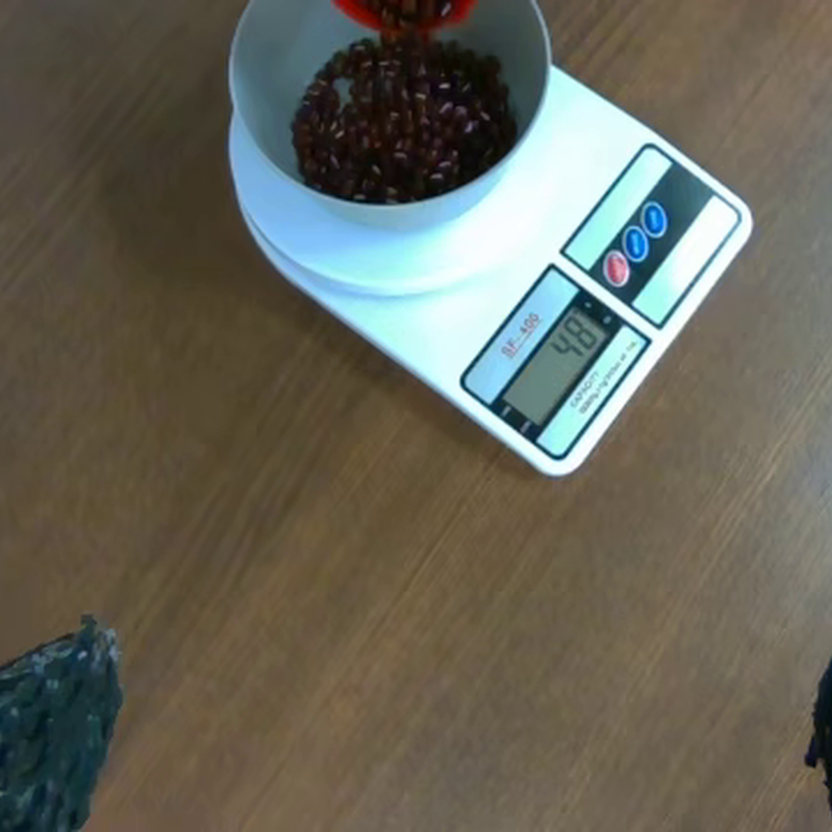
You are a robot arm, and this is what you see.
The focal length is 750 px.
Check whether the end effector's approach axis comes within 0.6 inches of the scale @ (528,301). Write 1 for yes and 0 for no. 0
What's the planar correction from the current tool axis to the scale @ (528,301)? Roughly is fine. The in-plane displacement from the gripper axis to the scale @ (528,301) amounts to 1 inch to the right and 1 inch down.
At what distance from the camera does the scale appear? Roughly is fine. The distance between the lens and the scale is 13 inches.
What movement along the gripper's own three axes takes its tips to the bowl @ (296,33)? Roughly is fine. Measured from the fingertips in the gripper frame, the bowl lies 3 inches to the left, 3 inches up and 11 inches forward.
